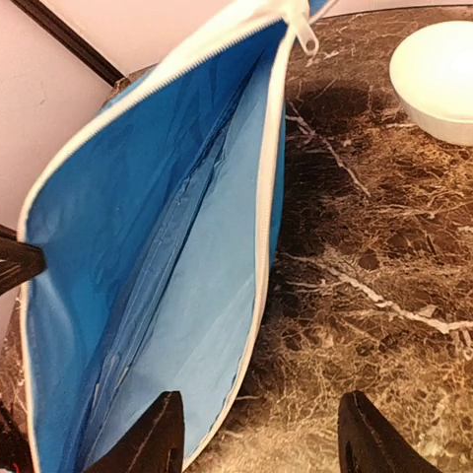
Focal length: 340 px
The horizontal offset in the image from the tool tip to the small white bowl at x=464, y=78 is 17.2 centimetres to the right.
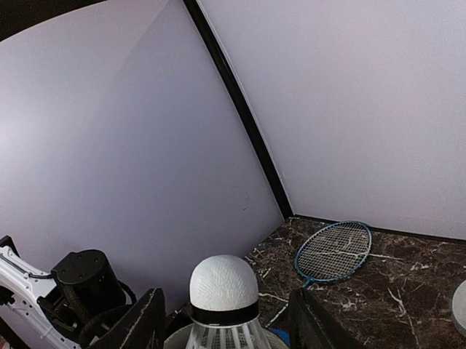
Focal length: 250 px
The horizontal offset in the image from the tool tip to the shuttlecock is 0.1 centimetres to the left.
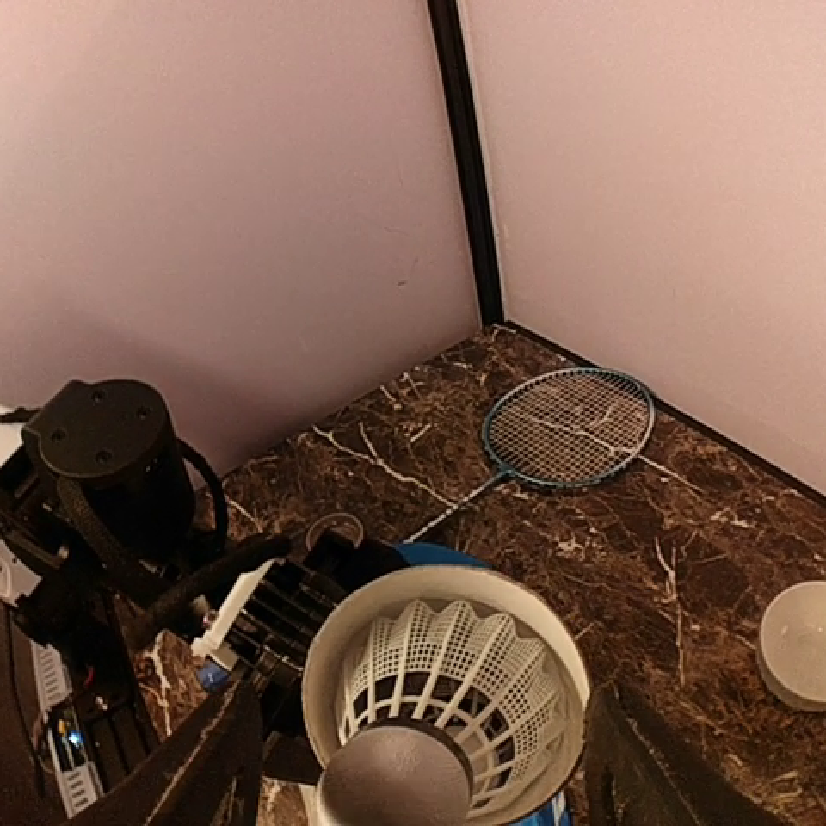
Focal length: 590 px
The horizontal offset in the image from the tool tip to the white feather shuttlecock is 0.7 centimetres to the right.
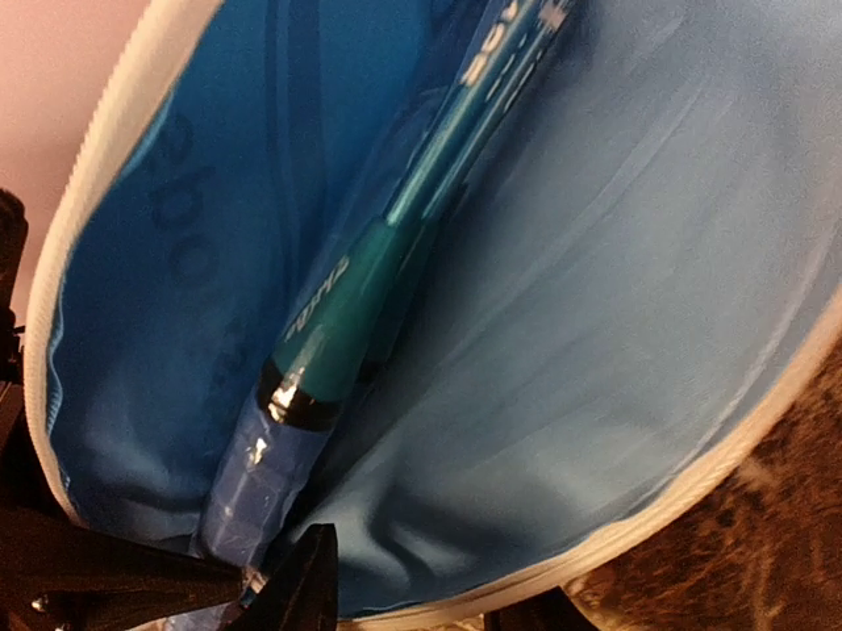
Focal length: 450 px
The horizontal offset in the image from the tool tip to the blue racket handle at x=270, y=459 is 3.5 centimetres to the left.
